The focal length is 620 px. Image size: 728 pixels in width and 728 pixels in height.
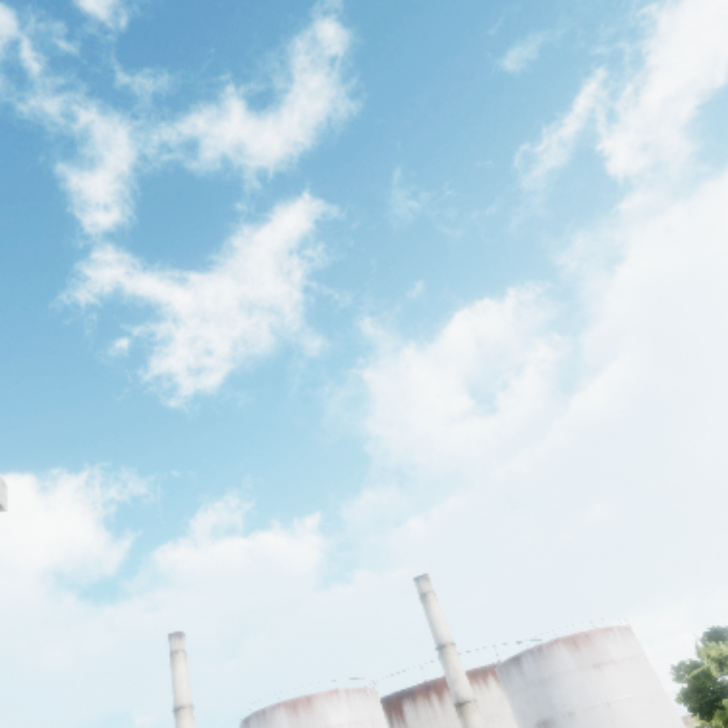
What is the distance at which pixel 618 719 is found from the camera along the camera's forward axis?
171ft

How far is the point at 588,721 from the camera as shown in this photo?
52.3 metres

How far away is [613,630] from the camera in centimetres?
5713

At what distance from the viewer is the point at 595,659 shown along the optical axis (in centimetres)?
5491

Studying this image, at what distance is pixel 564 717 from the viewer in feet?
174

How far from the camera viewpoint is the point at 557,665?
55.2 metres
